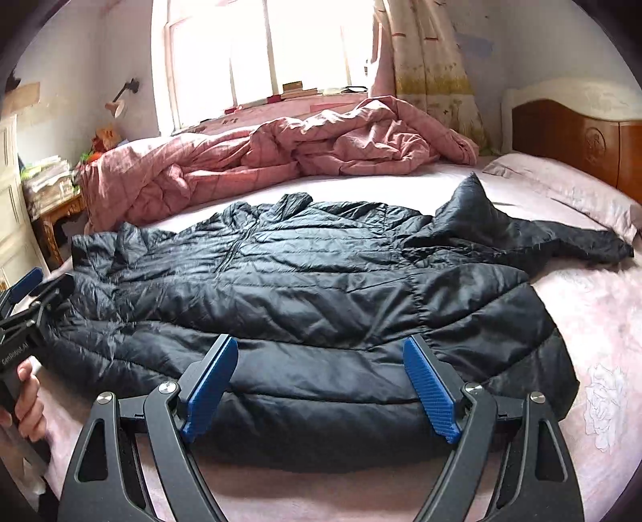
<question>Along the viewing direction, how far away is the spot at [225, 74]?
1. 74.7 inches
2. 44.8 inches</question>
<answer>2</answer>
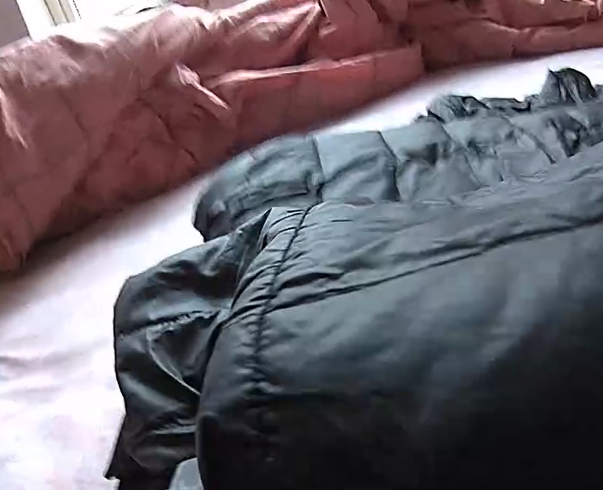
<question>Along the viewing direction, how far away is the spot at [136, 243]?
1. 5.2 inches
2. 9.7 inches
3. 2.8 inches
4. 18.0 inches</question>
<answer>4</answer>
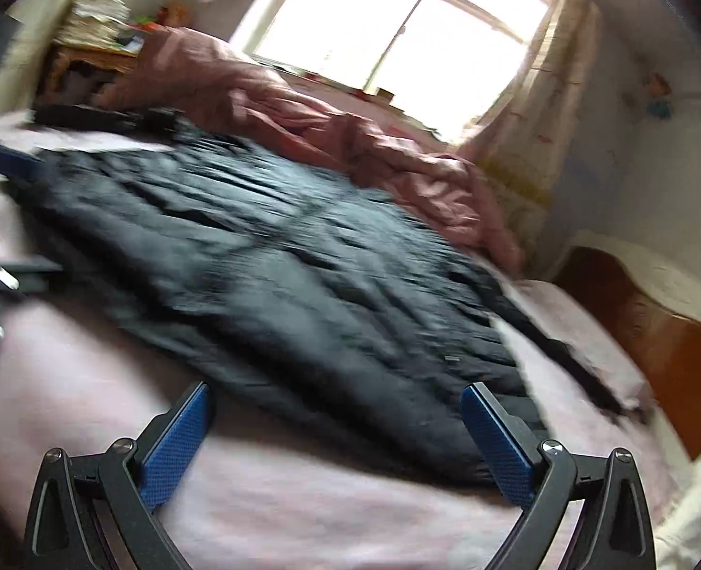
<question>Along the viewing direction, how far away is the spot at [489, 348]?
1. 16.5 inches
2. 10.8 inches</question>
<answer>2</answer>
